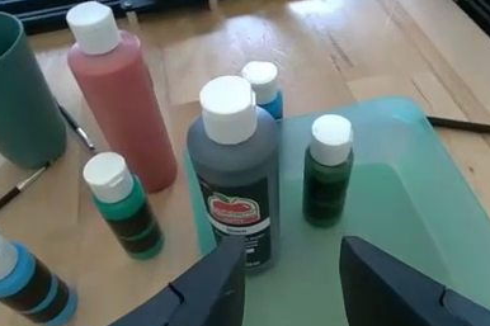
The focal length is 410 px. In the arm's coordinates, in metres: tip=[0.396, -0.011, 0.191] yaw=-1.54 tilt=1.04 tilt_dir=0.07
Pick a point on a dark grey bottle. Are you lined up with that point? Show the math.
Dark grey bottle: pixel (231, 171)
Going straight down, the gripper lands: below the image
Offset right in the image: about -0.026 m
Offset up in the image: about 0.083 m
Image right, in the arm's axes = (cos(yaw), sin(yaw)) = (cos(-1.54), sin(-1.54)) = (0.031, -1.000)
Image up, in the arm's axes = (-sin(yaw), cos(yaw)) = (1.000, 0.031)
Move = offset right * image right + offset up * image up = -0.026 * (0.031, -1.000) + 0.083 * (1.000, 0.031) = (0.082, 0.029) m
Target = tip + move = (0.396, -0.011) + (0.082, 0.029) = (0.478, 0.018) m
Length of the move = sqrt(0.082^2 + 0.029^2) = 0.087 m
Lined up (within 0.02 m)? 0.087 >= 0.02, so no
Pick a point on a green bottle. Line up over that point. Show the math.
Green bottle: pixel (326, 171)
Going straight down, the gripper lands: below the image
Offset right in the image: about 0.031 m
Offset up in the image: about 0.128 m
Image right, in the arm's axes = (cos(yaw), sin(yaw)) = (cos(-1.54), sin(-1.54)) = (0.031, -1.000)
Image up, in the arm's axes = (-sin(yaw), cos(yaw)) = (1.000, 0.031)
Move = offset right * image right + offset up * image up = 0.031 * (0.031, -1.000) + 0.128 * (1.000, 0.031) = (0.129, -0.027) m
Target = tip + move = (0.396, -0.011) + (0.129, -0.027) = (0.525, -0.038) m
Length of the move = sqrt(0.129^2 + (-0.027)^2) = 0.132 m
Lined up to begin with (within 0.02 m)? 0.132 >= 0.02, so no
